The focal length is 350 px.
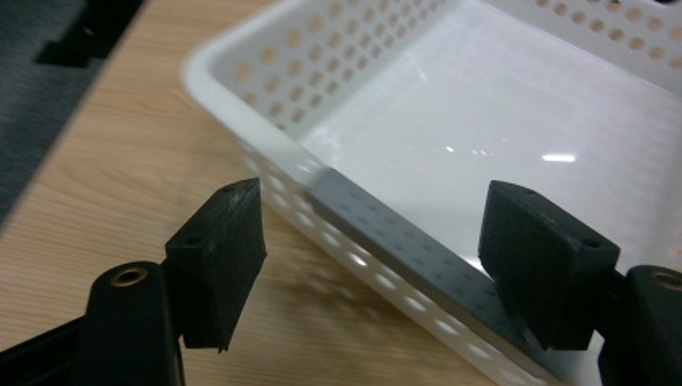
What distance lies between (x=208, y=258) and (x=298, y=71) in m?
0.137

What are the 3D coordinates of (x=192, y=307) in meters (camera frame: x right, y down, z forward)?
(-0.031, 0.024, 0.071)

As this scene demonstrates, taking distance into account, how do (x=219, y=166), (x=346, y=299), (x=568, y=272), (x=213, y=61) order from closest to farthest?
(x=568, y=272), (x=213, y=61), (x=346, y=299), (x=219, y=166)

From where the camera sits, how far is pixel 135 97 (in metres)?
0.220

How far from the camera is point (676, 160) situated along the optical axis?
0.737 feet

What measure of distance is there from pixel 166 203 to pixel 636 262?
0.252 metres

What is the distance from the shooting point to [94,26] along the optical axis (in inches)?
42.23

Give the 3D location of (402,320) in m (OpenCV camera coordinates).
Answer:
(0.029, 0.059, 0.161)

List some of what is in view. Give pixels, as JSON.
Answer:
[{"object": "basket wall", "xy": [354, 234]}]

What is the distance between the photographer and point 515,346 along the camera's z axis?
0.077 metres

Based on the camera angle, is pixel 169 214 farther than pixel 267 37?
Yes

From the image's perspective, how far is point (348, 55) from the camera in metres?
0.208

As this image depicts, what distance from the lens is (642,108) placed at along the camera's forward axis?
24.6 centimetres

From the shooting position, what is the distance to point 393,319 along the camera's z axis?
0.529 feet

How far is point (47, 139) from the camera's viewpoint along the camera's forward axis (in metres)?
0.891

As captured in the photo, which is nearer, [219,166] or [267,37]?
[267,37]

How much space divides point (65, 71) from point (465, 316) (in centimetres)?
130.3
